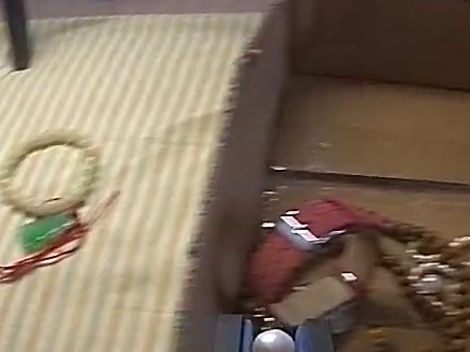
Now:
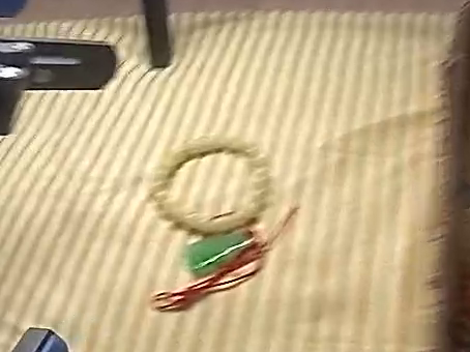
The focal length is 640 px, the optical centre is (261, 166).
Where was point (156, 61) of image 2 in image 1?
[18, 63]
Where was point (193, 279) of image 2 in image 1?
[23, 254]
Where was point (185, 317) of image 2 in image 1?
[15, 288]
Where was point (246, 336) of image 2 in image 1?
[64, 305]
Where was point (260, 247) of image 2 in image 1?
[82, 227]
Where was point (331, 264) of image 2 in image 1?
[142, 242]
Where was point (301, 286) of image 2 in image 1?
[114, 261]
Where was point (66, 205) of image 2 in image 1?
out of view
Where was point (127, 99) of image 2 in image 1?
out of view
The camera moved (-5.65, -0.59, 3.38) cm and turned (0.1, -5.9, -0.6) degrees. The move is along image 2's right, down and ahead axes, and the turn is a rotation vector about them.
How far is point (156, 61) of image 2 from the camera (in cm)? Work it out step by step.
In image 1: (18, 63)
Lens distortion: too large to triangulate
Depth ≈ 38.6 cm
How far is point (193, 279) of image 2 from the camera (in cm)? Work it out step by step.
In image 1: (23, 254)
Lens distortion: too large to triangulate
Depth ≈ 27.7 cm
